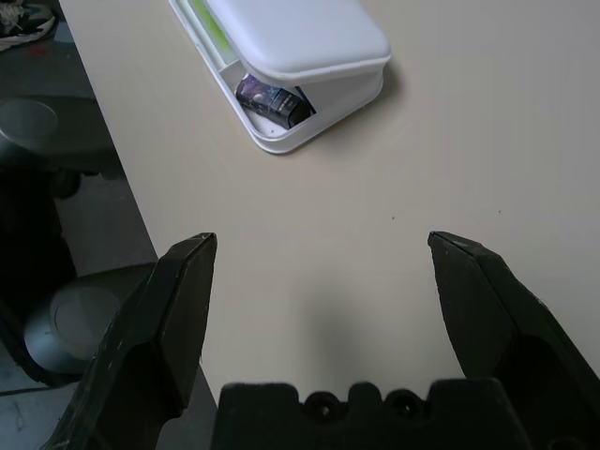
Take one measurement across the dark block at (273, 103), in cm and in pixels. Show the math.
Physical size ≈ 4.6 cm
Opposite edges: (238, 86), (305, 119)
Size in the image = sqrt((305 - 238)^2 + (119 - 86)^2) = 75 px
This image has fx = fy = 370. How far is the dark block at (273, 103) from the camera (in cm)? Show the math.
Depth = focal length * physical size / size in the image = 370 * 4.6 / 75 = 22.7 cm
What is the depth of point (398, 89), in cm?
21.6
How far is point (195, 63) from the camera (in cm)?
24.5
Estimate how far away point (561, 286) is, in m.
0.17
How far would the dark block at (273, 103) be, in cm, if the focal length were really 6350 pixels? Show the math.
Depth = focal length * physical size / size in the image = 6350 * 4.6 / 75 = 389.5 cm
